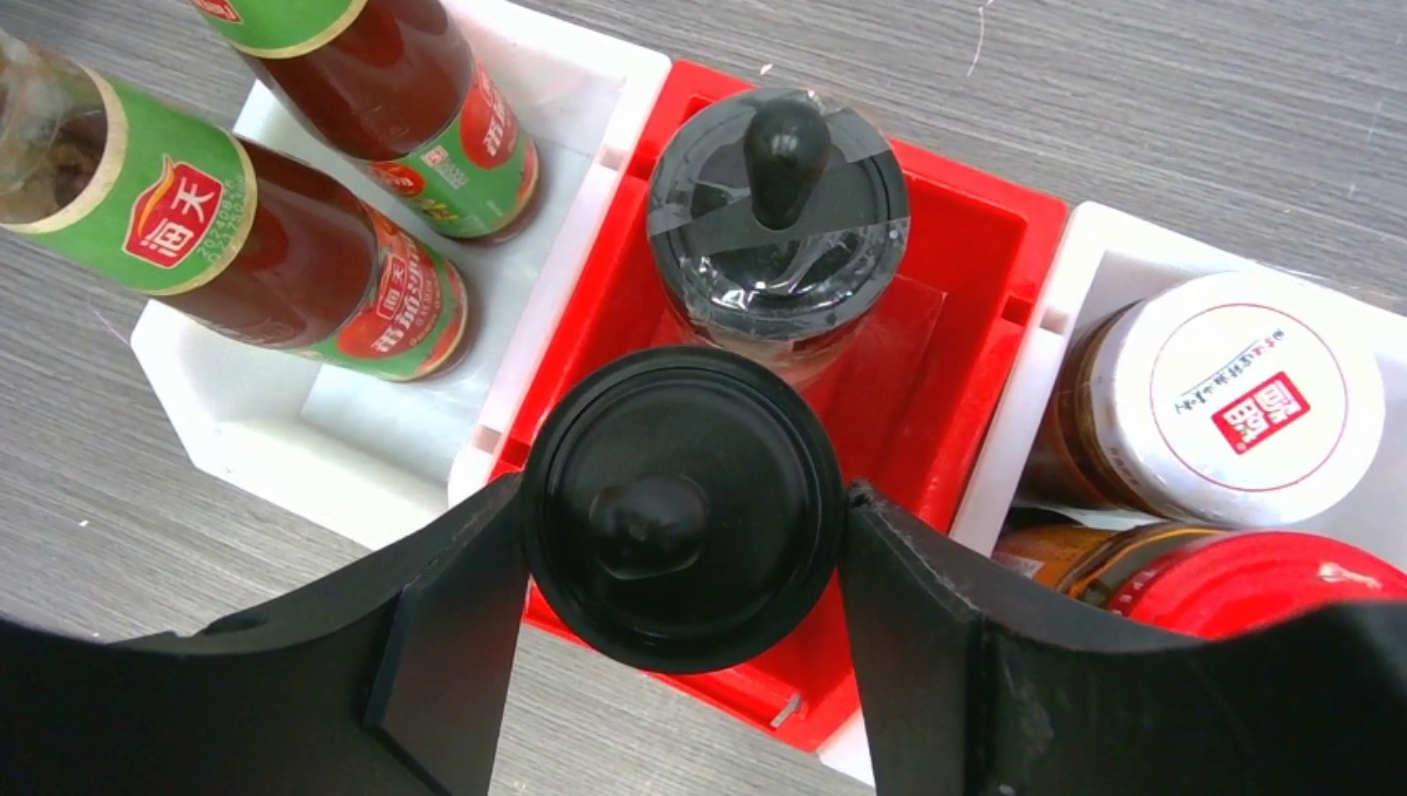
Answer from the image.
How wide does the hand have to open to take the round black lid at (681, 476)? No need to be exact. around 2 in
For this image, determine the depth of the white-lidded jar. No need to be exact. around 7 in
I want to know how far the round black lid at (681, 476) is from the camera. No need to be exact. around 5 in
